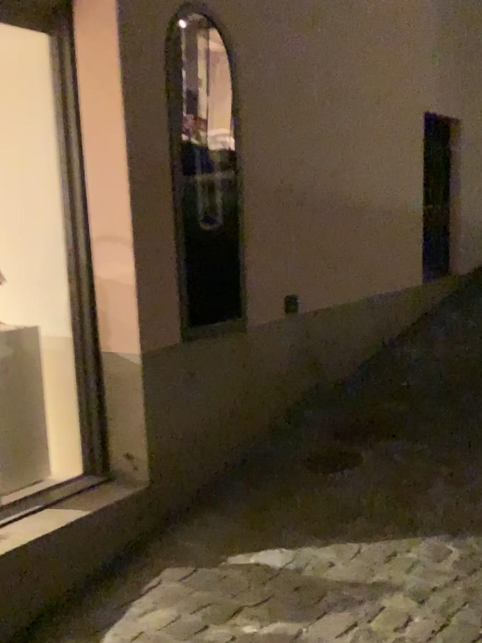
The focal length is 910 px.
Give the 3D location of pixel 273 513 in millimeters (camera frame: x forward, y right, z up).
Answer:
(2870, 102, -613)

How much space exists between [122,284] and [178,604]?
99cm

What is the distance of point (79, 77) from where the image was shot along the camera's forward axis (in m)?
2.74

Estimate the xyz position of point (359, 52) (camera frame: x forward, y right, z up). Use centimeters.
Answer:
(437, 56, 126)

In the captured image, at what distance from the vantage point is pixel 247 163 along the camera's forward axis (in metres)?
3.46

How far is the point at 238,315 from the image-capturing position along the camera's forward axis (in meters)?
3.44

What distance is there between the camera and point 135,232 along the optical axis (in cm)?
284

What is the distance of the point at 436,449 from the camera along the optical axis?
3.21m

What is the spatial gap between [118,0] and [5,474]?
1.44 metres

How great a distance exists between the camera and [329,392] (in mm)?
3971

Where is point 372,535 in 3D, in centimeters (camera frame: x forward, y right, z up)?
(265, 39, -64)

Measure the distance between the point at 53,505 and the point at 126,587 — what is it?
1.16 feet

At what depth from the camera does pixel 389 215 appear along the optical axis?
15.7ft

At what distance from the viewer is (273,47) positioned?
3.62m

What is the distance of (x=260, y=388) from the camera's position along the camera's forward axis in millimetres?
3610

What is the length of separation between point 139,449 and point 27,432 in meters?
0.35
